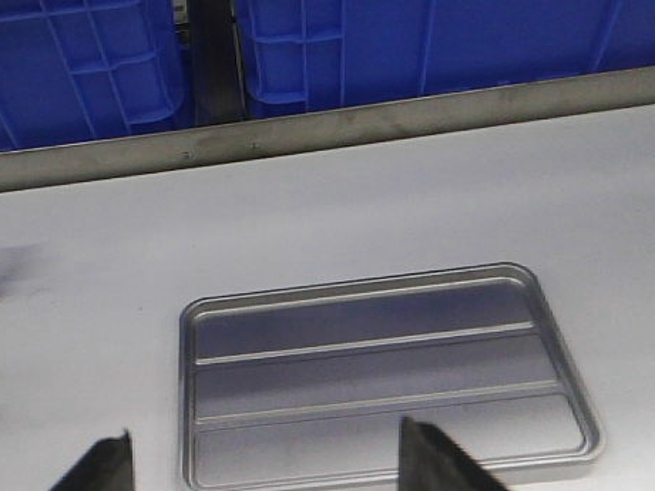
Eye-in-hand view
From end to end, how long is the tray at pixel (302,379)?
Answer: I'd say 23.4 centimeters.
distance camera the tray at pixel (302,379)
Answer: Looks like 43.3 centimeters.
